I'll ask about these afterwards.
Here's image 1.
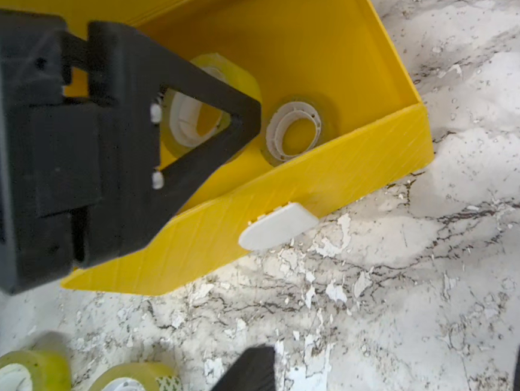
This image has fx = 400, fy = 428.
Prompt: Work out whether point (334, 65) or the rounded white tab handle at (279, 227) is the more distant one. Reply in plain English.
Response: Of point (334, 65) and the rounded white tab handle at (279, 227), the more distant from the viewpoint is point (334, 65).

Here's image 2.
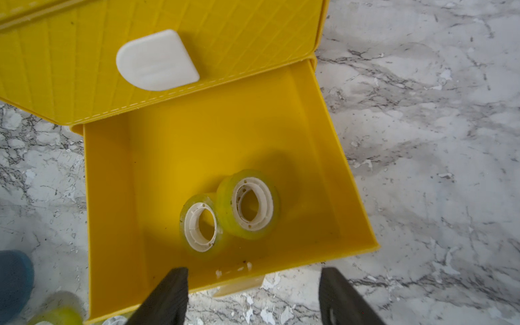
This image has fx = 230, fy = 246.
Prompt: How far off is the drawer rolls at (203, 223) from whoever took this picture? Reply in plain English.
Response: The camera sees the drawer rolls at (203, 223) at a depth of 199 mm.

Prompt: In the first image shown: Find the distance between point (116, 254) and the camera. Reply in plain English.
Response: The camera is separated from point (116, 254) by 131 mm.

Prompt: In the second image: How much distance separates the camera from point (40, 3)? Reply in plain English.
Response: From the lens, point (40, 3) is about 78 mm away.

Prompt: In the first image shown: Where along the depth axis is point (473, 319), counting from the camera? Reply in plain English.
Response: The image puts point (473, 319) at a depth of 188 mm.

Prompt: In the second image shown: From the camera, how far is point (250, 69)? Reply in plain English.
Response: Seen from the camera, point (250, 69) lies at a depth of 144 mm.

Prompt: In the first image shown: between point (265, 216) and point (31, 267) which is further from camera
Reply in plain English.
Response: Between point (265, 216) and point (31, 267), the greater distance from the camera belongs to point (265, 216).

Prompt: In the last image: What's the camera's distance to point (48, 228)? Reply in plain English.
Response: Measured from the camera, point (48, 228) is 218 mm away.

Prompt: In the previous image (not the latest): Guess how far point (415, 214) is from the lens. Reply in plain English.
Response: The depth of point (415, 214) is 216 mm.

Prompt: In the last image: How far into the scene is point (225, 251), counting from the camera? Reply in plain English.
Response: From the look of it, point (225, 251) is 197 mm from the camera.

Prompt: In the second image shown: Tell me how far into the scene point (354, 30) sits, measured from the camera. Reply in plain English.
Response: Measured from the camera, point (354, 30) is 242 mm away.

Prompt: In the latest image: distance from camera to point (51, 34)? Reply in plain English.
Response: The range from the camera to point (51, 34) is 91 mm.

